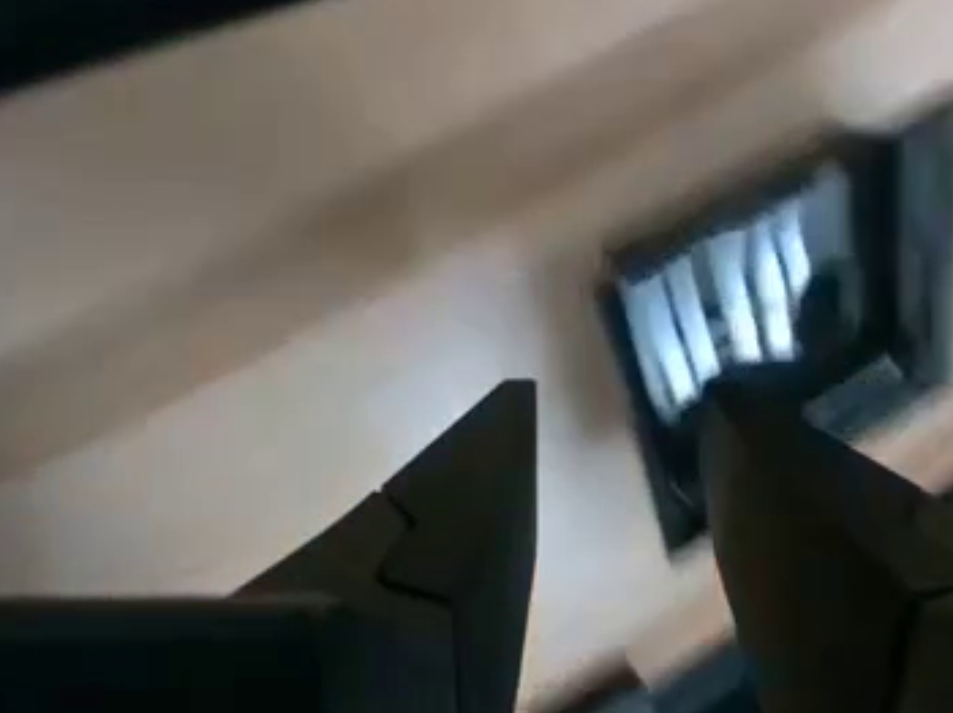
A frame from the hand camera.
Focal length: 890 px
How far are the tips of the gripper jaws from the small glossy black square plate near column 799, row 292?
4.8 centimeters
